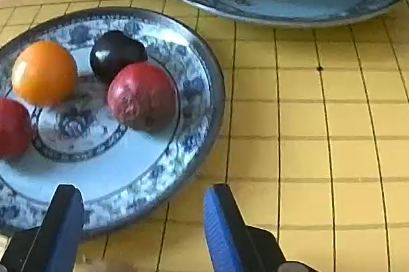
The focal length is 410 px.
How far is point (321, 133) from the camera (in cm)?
18.1
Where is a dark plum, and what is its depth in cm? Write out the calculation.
Position in the image: (117, 55)
Opposite edges: (91, 69), (135, 39)
Size in pixels = sqrt((135 - 91)^2 + (69 - 39)^2) = 53 px
Real size: about 2.7 cm
Distance from the camera = focal length * real size / size in pixels = 410 * 2.7 / 53 = 20.9 cm
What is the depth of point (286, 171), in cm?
17.3
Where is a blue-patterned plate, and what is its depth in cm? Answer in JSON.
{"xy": [202, 77], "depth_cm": 20.5}
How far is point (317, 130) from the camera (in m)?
0.18
